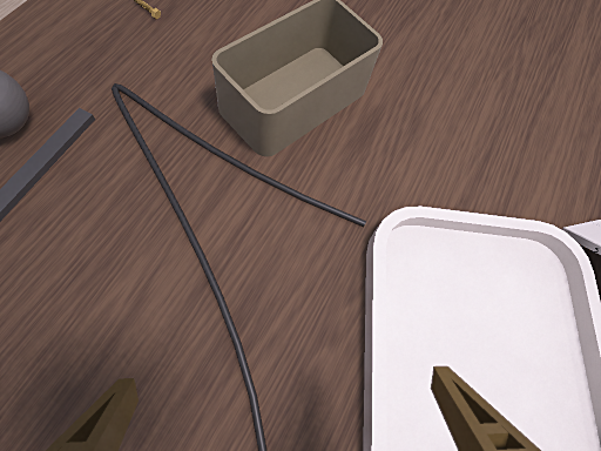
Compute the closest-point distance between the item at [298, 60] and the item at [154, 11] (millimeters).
86
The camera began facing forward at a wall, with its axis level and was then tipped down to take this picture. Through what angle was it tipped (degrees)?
66
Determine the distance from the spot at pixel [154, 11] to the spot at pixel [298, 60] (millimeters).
109
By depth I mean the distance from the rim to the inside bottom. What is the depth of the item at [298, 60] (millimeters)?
39
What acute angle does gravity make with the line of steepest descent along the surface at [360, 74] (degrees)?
0
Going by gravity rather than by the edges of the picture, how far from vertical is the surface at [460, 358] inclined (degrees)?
90
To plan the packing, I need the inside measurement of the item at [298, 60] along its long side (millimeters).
93
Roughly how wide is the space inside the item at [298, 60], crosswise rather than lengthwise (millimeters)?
49
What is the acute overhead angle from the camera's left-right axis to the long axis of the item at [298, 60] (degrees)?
41
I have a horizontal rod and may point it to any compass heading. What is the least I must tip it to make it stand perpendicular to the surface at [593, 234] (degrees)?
48
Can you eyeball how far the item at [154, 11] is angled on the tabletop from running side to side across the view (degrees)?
39
